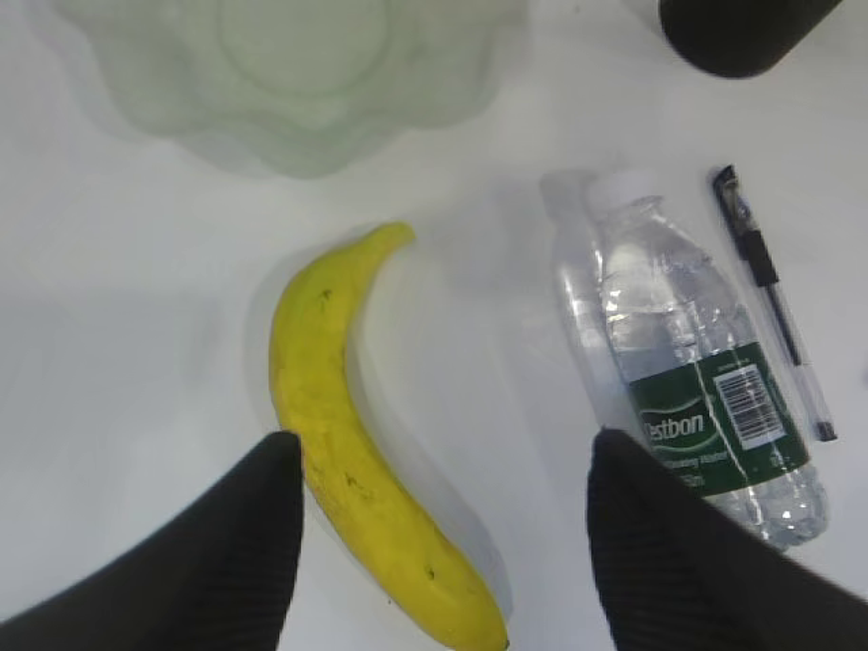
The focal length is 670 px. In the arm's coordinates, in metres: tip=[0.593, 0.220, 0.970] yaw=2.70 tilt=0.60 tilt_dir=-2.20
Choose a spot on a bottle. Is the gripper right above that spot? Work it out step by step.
Bottle: pixel (693, 393)
Spot straight below the gripper: (391, 464)
Offset right in the picture ~ 0.123 m
Offset up in the picture ~ 0.029 m
Picture right, in the arm's axes = (cos(yaw), sin(yaw)) = (cos(2.70), sin(2.70)) = (-0.904, 0.427)
Picture up, in the arm's axes = (-sin(yaw), cos(yaw)) = (-0.427, -0.904)
Move = offset right * picture right + offset up * picture up = 0.123 * (-0.904, 0.427) + 0.029 * (-0.427, -0.904) = (-0.124, 0.026) m
Target = tip + move = (0.593, 0.220) + (-0.124, 0.026) = (0.469, 0.246) m
Length of the move = sqrt((-0.124)**2 + 0.026**2) = 0.127 m
Lined up (within 0.02 m)? 0.127 >= 0.02, so no
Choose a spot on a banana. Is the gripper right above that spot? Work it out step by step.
Banana: pixel (341, 419)
Spot straight below the gripper: (391, 464)
Offset right in the picture ~ -0.022 m
Offset up in the picture ~ 0.017 m
Picture right, in the arm's axes = (cos(yaw), sin(yaw)) = (cos(2.70), sin(2.70)) = (-0.904, 0.427)
Picture up, in the arm's axes = (-sin(yaw), cos(yaw)) = (-0.427, -0.904)
Move = offset right * picture right + offset up * picture up = -0.022 * (-0.904, 0.427) + 0.017 * (-0.427, -0.904) = (0.013, -0.025) m
Target = tip + move = (0.593, 0.220) + (0.013, -0.025) = (0.606, 0.195) m
Length of the move = sqrt(0.013**2 + (-0.025)**2) = 0.028 m
Lined up (within 0.02 m)? 0.028 >= 0.02, so no
